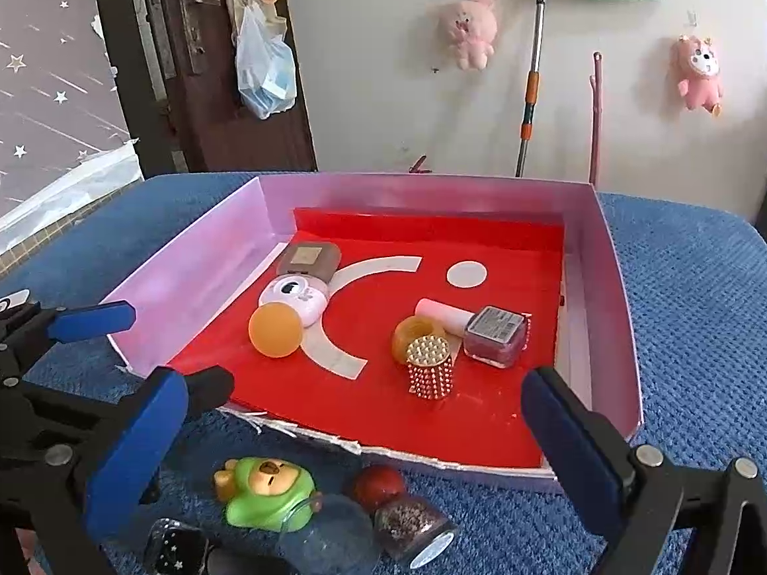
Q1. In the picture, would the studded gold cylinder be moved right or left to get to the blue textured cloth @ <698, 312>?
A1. right

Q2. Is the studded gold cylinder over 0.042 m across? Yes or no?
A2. no

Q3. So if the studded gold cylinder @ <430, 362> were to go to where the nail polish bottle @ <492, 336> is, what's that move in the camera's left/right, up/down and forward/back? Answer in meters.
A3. right 0.042 m, up 0.010 m and forward 0.017 m

